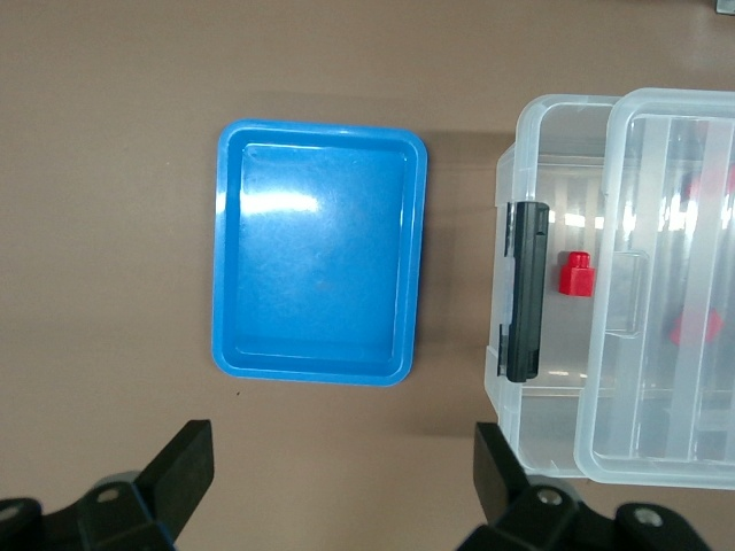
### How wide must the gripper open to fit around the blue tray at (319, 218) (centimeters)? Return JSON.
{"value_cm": 26.2}

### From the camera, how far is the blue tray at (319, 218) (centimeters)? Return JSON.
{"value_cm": 59.2}

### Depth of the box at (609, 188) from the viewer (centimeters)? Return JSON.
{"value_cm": 43.5}

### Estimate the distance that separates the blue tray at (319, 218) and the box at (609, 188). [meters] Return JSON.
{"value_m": 0.341}

